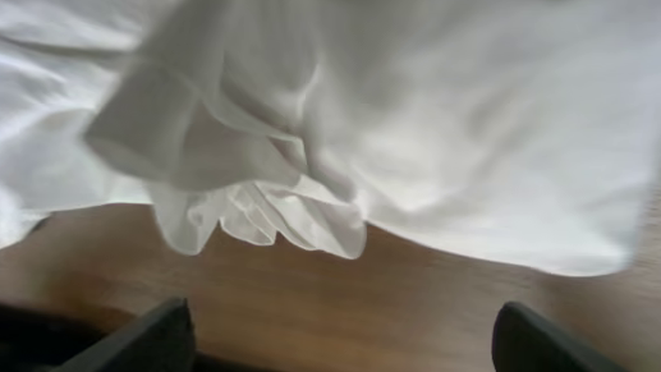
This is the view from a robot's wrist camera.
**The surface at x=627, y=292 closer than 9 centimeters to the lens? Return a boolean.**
False

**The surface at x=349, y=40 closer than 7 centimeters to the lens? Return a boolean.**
False

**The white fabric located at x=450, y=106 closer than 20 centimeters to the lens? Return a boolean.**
True

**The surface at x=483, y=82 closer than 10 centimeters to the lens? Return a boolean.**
False

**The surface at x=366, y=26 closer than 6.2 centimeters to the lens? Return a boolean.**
False

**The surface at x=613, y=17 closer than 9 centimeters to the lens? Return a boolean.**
False

